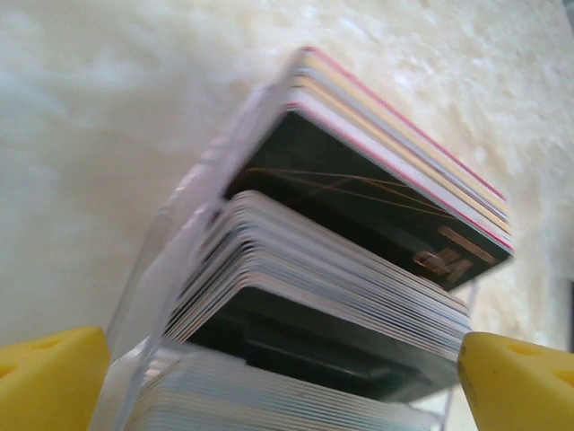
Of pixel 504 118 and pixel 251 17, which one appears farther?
pixel 504 118

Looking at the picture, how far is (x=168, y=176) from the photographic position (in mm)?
138

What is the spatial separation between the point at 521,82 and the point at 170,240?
38.7 cm

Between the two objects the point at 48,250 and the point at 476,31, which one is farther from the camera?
the point at 476,31

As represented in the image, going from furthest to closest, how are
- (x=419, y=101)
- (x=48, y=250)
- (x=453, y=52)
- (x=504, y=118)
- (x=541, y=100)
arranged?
(x=541, y=100) > (x=504, y=118) > (x=453, y=52) > (x=419, y=101) > (x=48, y=250)

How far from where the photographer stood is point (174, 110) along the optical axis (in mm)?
145

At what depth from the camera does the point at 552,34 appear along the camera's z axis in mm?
433

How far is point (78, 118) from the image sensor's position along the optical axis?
0.125 meters

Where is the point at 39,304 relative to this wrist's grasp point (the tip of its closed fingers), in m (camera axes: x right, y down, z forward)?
(-0.075, -0.008, 0.014)

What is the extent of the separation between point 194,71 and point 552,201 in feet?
1.127

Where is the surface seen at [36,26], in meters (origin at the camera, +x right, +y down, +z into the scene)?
(-0.087, -0.068, 0.124)

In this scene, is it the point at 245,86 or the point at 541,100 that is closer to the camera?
the point at 245,86

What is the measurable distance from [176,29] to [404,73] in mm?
159

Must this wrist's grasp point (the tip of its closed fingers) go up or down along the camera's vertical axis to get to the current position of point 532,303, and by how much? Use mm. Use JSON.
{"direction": "down", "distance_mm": 31}

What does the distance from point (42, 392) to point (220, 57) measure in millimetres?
145

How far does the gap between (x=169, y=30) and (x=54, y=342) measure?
0.131m

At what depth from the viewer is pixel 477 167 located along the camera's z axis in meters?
0.267

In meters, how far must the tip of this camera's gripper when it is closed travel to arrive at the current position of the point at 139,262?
0.063

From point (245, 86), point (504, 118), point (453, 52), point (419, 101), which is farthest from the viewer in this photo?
point (504, 118)

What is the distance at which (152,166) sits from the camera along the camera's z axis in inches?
5.32

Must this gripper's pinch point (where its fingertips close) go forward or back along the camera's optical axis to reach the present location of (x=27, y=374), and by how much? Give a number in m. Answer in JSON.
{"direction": "back", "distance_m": 0.027}

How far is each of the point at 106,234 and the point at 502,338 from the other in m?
0.122

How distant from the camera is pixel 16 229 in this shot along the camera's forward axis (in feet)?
0.356

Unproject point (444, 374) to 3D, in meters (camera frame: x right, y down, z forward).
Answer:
(0.047, 0.045, 0.101)

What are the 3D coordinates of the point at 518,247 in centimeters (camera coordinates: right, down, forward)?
(18.7, 2.3, 27.5)

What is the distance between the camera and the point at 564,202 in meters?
0.343

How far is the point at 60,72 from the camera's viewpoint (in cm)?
12.5
